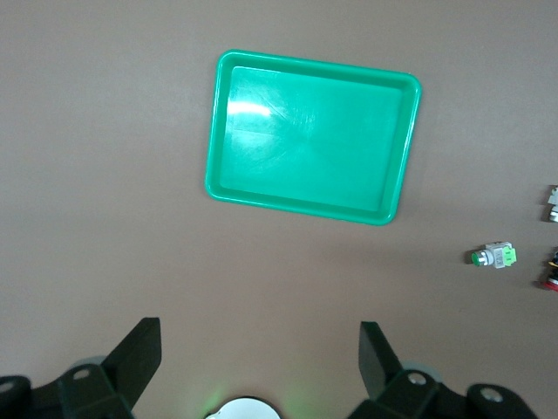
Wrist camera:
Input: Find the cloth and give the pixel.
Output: Not in frame
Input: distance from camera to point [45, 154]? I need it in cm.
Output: 63.5 cm
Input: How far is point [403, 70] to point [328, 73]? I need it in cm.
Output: 12.6 cm
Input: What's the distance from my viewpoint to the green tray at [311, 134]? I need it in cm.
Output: 59.3 cm
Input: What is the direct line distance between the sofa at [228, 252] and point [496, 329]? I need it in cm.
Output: Not found
